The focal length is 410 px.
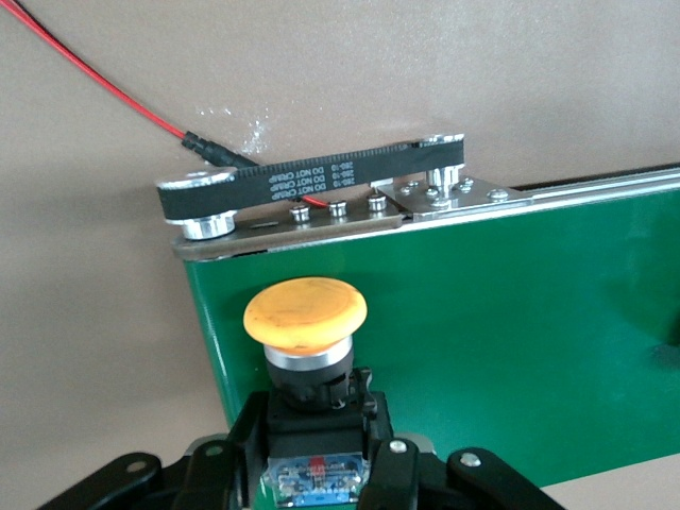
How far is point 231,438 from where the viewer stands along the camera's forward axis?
0.125 m

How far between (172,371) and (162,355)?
1.2 centimetres

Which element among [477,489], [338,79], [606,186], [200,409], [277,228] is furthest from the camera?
[200,409]

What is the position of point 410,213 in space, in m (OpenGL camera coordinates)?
(0.025, 0.018, -0.155)

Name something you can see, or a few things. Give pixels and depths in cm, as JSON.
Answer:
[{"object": "yellow-capped button", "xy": [306, 315], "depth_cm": 12.3}, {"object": "toothed drive belt", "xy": [319, 179], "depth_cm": 15.0}]

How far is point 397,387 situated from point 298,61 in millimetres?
152

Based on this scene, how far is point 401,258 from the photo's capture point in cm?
15.3

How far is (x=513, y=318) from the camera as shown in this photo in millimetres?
172

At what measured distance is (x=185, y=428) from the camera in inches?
9.60

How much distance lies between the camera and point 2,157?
0.589 feet

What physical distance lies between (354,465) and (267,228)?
86 millimetres

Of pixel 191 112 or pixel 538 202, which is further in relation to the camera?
pixel 191 112

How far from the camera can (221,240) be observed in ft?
0.467

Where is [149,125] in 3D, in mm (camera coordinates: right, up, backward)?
(-88, 61, -185)

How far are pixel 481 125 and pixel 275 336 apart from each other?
16.0 cm

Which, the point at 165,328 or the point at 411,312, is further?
the point at 165,328

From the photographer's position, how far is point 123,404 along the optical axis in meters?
0.231

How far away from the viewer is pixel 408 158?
16.7 cm
